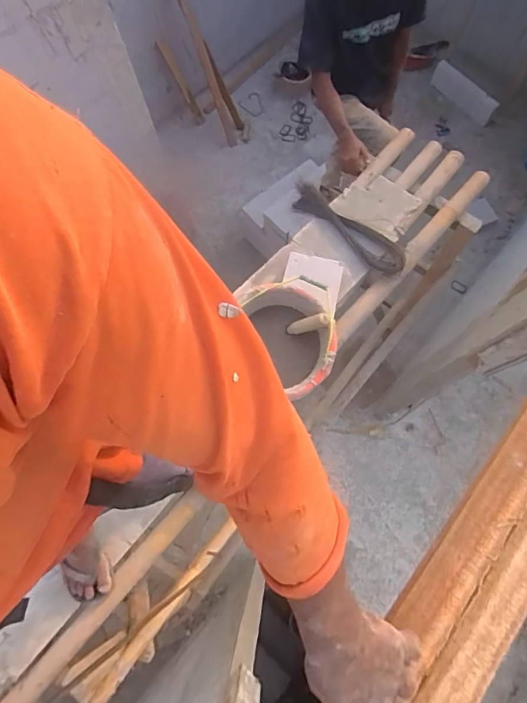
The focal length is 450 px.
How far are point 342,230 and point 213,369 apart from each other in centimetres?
121.7

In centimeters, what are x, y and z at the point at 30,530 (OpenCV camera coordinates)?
(-16.7, 12.5, 35.7)

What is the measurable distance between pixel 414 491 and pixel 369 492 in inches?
9.79

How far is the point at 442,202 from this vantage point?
1415mm

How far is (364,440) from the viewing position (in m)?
2.676

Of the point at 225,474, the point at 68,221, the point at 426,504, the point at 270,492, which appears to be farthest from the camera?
the point at 426,504

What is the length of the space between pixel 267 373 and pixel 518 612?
45.1 centimetres

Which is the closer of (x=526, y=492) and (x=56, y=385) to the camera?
(x=56, y=385)

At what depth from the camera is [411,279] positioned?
222.4 cm

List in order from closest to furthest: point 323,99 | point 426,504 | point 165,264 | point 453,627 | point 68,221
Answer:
point 68,221, point 165,264, point 453,627, point 323,99, point 426,504

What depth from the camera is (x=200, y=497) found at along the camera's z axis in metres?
1.186

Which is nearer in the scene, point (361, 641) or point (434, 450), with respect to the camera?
point (361, 641)

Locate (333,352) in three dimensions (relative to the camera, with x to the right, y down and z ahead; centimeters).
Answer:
(17.1, -0.3, 107.7)

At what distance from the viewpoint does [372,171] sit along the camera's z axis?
1.471 meters

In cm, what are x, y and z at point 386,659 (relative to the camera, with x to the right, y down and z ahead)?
(11.2, 27.1, 43.2)

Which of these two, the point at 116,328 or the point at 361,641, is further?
the point at 361,641

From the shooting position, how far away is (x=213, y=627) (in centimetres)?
234.1

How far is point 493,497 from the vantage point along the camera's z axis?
0.541 m

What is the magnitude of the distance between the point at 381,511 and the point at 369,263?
168.8 cm

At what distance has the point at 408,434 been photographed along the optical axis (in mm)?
2655

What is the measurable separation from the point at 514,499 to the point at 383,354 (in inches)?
47.07

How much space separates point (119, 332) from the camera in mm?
175

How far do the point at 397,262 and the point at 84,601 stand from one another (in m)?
1.167
